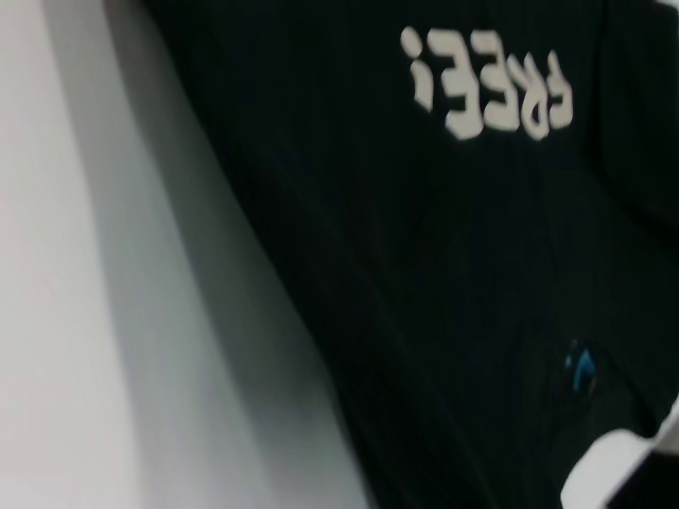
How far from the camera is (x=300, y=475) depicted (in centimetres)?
21.8

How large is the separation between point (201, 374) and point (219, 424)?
16 millimetres

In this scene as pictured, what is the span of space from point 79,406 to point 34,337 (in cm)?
2.1

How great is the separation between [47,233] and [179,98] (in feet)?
0.206

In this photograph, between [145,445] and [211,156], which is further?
[211,156]

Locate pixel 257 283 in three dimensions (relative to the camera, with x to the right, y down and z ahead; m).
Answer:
(-0.025, 0.008, 0.218)

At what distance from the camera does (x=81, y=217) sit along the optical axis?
17.7cm

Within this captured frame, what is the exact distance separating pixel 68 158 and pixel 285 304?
8.6cm

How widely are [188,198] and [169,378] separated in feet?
0.182

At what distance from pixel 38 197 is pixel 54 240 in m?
0.012

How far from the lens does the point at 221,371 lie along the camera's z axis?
0.202 m

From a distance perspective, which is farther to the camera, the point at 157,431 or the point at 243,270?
the point at 243,270

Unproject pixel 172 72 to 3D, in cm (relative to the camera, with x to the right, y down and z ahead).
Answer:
(-5.0, -5.9, 20.5)

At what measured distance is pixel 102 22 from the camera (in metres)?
0.190

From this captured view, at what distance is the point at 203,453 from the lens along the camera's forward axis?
19.3cm

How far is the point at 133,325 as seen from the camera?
0.601 feet

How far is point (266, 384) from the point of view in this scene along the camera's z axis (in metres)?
0.214

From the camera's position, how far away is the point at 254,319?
0.704ft

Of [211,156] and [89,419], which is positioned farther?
[211,156]

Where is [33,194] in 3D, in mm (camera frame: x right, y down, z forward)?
(-77, -17, 169)

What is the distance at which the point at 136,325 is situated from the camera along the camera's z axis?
0.184 meters
